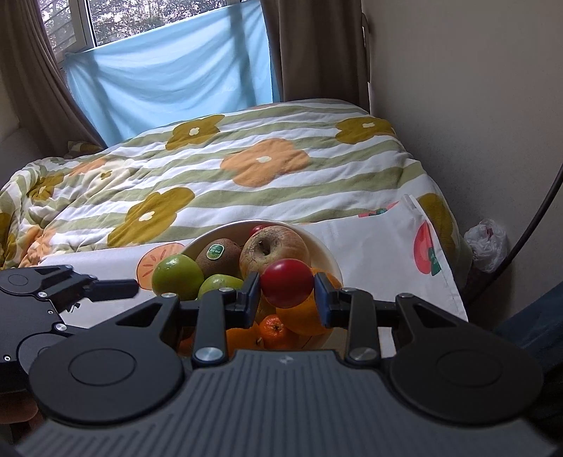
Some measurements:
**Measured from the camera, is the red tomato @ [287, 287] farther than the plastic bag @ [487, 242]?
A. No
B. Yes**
A. No

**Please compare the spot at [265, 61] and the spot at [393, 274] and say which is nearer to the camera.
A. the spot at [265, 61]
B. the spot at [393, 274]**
B. the spot at [393, 274]

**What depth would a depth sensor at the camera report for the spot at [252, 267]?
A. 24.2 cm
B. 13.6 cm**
A. 24.2 cm

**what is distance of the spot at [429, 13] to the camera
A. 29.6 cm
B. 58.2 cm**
B. 58.2 cm

